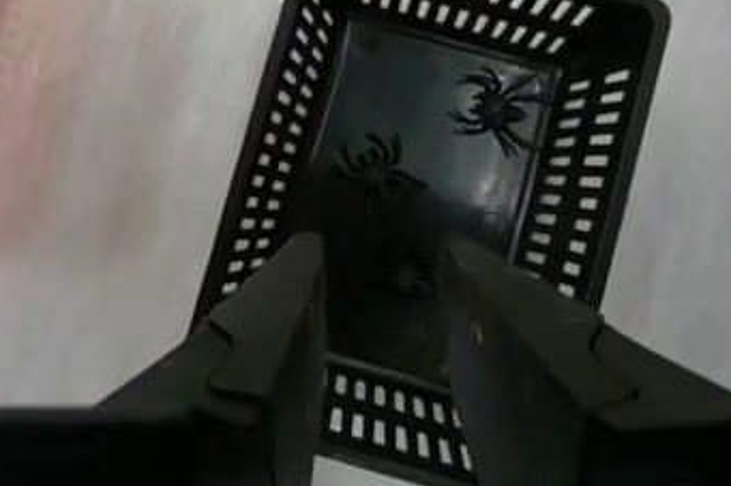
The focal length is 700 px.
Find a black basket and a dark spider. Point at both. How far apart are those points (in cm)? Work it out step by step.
Black basket: at (453, 97), depth ~ 25.5 cm
Dark spider: at (496, 108), depth ~ 25.4 cm
Gap in the image plane ~ 1.6 cm
Depth gap = 25.5 - 25.4 = 0.1 cm
Total distance = sqrt(gap in the image plane**2 + depth gap**2) = sqrt(1.6**2 + 0.1**2) = 1.6 cm
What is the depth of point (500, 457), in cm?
7.9
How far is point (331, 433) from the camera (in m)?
0.203
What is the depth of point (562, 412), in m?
0.064
